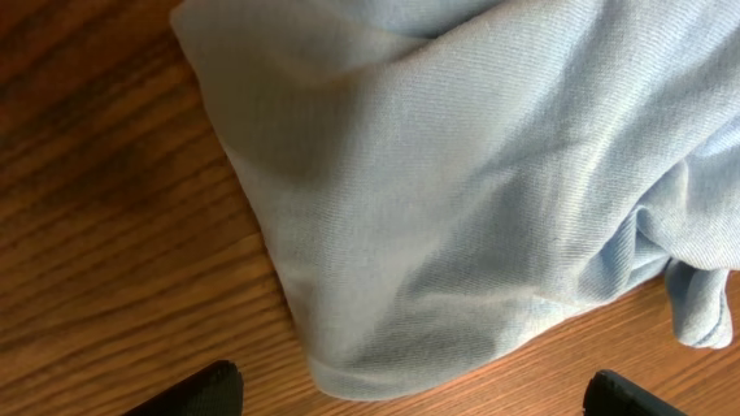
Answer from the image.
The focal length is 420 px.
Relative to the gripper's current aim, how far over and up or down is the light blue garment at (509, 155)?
right: 2.4cm, up: 4.4cm
